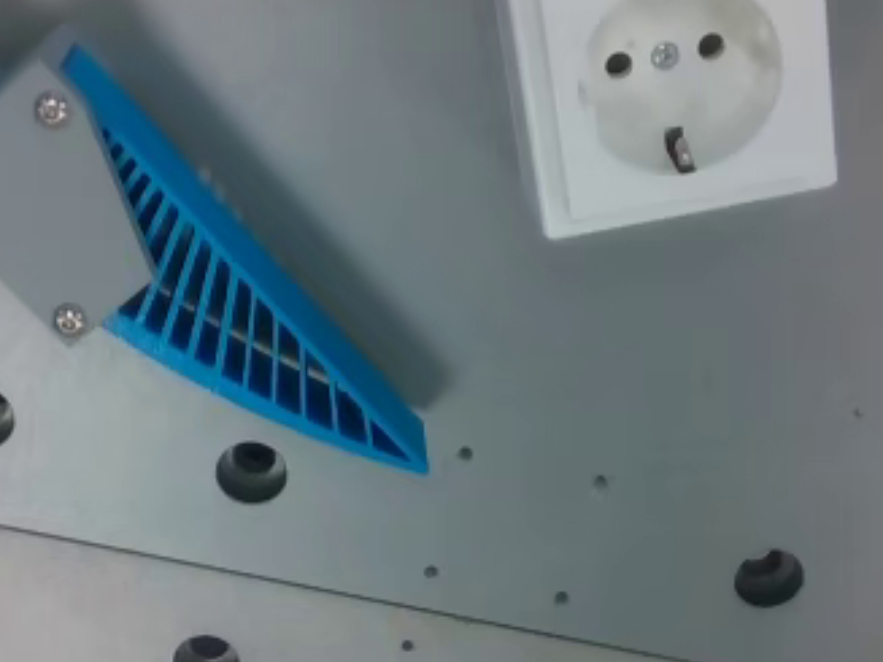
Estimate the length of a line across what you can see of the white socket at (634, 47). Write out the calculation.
Actual size ≈ 6.2 cm
Edges: (509, 72), (825, 11)
Apparent size = √((825 − 509)² + (72 − 11)²) = 322 px
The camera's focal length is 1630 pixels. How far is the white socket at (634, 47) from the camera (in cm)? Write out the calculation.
Distance = focal length × actual size / apparent size = 1630 × 6.2 / 322 = 31.4 cm
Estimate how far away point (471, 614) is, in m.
0.443
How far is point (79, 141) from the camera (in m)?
0.342
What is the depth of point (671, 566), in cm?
43.6
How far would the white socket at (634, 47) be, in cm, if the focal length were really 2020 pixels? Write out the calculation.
Distance = focal length × actual size / apparent size = 2020 × 6.2 / 322 = 38.9 cm
